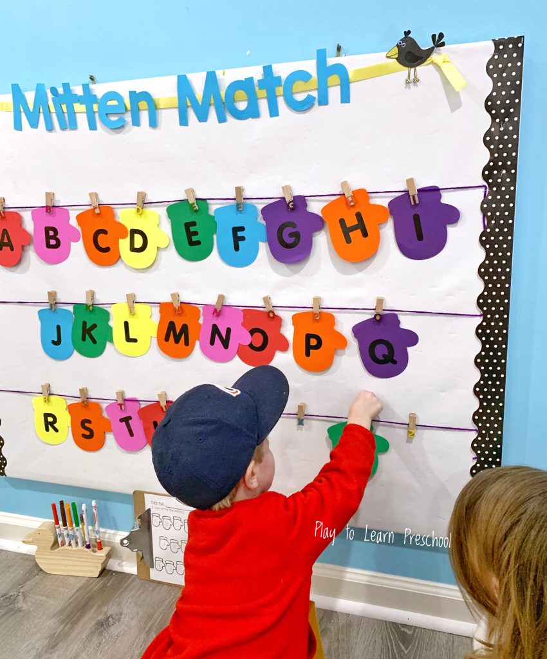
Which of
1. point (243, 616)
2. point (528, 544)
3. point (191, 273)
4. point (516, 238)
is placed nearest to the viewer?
point (528, 544)

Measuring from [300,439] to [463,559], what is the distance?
1.61ft

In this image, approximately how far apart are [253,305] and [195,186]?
0.28 meters

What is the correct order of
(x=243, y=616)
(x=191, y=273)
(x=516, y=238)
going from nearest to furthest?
(x=243, y=616), (x=516, y=238), (x=191, y=273)

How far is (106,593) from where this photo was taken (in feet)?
4.24

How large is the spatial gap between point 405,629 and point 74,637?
764mm

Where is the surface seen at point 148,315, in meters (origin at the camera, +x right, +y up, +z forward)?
(-0.29, 0.03, 1.14)

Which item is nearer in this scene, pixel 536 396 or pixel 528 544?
pixel 528 544

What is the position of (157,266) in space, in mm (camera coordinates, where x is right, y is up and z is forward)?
(-258, 139, 1107)

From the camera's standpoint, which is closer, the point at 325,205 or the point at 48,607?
the point at 325,205

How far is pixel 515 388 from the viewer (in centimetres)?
97

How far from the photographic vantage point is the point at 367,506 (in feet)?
3.59

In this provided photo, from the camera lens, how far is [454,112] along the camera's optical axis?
88 centimetres

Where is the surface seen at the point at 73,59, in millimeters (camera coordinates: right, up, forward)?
(-434, 586, 1082)

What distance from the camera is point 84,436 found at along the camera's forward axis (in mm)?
1258

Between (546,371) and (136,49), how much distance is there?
105 cm

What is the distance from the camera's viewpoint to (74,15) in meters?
1.06

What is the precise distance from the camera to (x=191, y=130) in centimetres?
101

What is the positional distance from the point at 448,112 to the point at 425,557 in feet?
3.03

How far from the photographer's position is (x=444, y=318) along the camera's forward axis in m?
0.96

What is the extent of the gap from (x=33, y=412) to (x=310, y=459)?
0.73 meters

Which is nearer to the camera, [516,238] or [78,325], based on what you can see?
[516,238]

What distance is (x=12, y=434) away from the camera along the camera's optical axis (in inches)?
52.6
